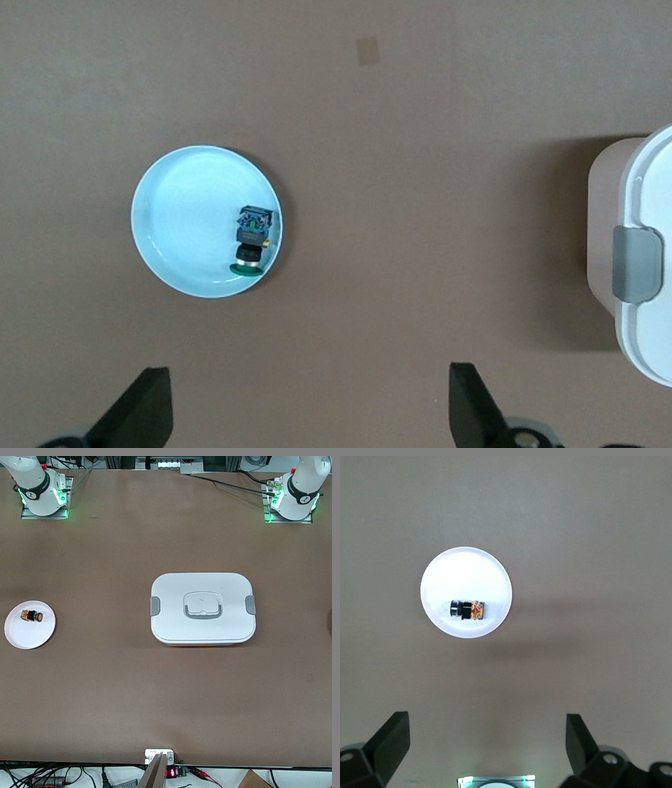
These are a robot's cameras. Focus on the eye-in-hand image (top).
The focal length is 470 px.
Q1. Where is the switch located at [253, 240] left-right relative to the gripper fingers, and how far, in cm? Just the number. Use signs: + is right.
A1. -9.3

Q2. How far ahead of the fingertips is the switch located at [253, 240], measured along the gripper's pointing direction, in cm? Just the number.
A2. 37.7

